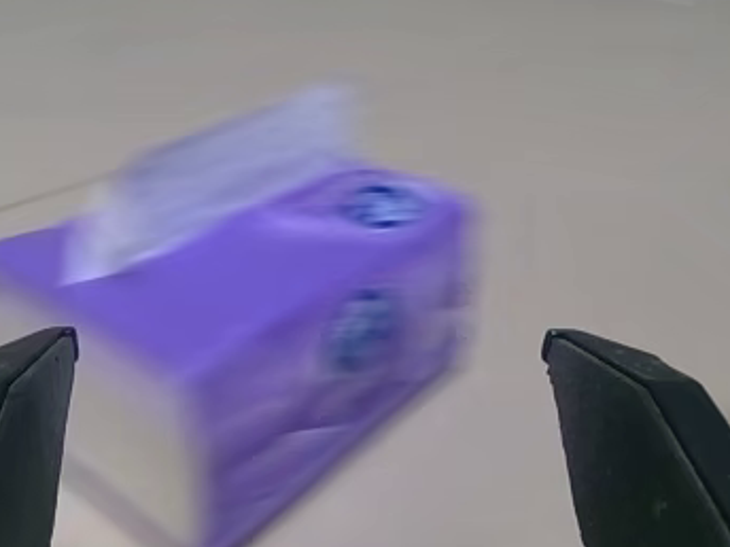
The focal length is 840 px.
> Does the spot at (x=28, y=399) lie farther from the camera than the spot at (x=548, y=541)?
no
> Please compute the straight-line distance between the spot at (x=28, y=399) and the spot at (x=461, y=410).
approximately 184 millimetres
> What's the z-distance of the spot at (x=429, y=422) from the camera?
approximately 259 millimetres
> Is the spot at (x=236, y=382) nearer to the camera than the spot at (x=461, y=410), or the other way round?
the spot at (x=236, y=382)
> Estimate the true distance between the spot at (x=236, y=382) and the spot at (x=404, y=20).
approximately 547 millimetres
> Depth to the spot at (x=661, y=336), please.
approximately 302 millimetres
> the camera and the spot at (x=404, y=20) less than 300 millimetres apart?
no
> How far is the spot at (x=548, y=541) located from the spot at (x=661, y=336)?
approximately 109 millimetres
